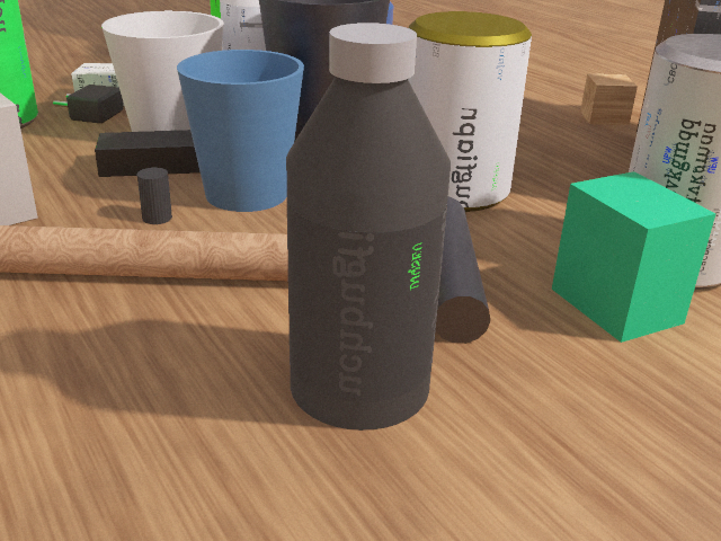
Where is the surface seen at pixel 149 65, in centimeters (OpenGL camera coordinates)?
(-14.5, 14.0, -53.4)

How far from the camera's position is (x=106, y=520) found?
27.4 centimetres

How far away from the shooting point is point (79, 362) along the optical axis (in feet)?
1.15

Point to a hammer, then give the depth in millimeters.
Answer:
(160, 257), 401 millimeters

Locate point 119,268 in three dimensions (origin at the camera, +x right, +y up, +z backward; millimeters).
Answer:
(-125, 1, -404)

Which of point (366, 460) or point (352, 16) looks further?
point (352, 16)

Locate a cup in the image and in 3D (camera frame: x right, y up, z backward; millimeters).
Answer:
(242, 123), at (-68, 85, -452)

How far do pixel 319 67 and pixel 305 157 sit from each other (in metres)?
0.25

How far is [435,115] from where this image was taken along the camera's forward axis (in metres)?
0.47

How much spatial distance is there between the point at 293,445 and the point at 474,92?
0.804 feet

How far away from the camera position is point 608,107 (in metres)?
0.65

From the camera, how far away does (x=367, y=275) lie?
28.2 centimetres

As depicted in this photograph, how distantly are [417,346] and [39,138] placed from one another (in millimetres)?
407

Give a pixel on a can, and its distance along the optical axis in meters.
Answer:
(714, 131), 0.376 meters

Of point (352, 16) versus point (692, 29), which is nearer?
point (692, 29)

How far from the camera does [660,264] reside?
0.36 metres

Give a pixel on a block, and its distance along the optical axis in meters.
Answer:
[631,254], 0.360 meters

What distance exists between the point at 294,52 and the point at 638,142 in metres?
0.22

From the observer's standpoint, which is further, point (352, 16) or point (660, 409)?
point (352, 16)

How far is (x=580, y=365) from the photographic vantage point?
0.36 meters

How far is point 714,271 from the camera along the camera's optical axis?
415mm
